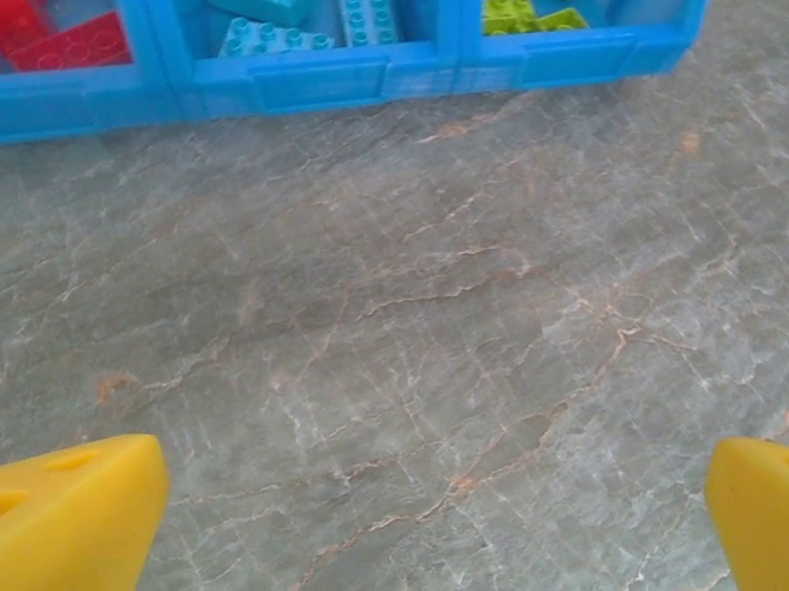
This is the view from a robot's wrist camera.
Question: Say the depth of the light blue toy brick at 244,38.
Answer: It's about 32.8 cm away.

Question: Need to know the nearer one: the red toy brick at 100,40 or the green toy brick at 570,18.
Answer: The closer one is the red toy brick.

